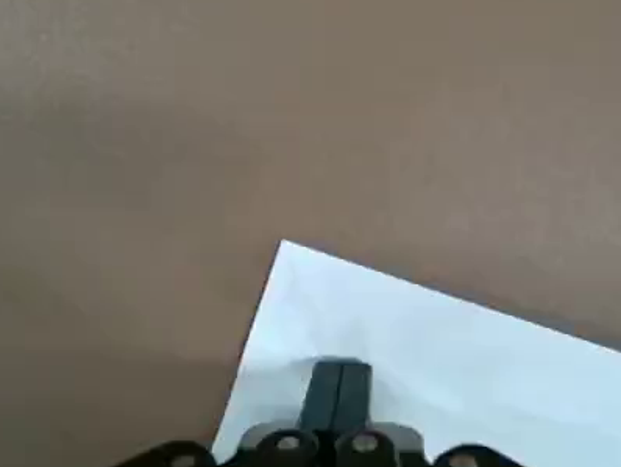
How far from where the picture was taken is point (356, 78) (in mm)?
154

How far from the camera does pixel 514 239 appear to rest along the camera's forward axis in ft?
0.517

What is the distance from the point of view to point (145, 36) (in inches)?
5.99

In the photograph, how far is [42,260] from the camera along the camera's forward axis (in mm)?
155

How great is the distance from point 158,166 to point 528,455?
122 millimetres

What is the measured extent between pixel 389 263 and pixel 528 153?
0.047 metres

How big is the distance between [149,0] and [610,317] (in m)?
0.147

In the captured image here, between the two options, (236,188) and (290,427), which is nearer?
(290,427)

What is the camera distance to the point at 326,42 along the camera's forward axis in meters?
0.153

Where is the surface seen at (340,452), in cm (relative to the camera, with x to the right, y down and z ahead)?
(0.6, 3.9, 10.9)

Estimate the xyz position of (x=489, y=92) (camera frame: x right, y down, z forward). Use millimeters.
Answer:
(47, -37, 155)

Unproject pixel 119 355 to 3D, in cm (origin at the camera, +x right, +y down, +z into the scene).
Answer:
(-4.7, 3.0, 15.8)

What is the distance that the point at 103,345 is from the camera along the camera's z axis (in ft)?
0.516

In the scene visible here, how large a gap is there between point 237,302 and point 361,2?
8.3cm

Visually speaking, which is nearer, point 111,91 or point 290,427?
point 290,427

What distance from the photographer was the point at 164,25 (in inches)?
5.99

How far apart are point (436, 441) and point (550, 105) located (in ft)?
0.309

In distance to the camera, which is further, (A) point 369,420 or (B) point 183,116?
(B) point 183,116

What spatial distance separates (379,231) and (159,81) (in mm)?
67

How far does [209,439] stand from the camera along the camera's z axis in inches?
6.28

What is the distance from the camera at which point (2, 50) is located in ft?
0.498
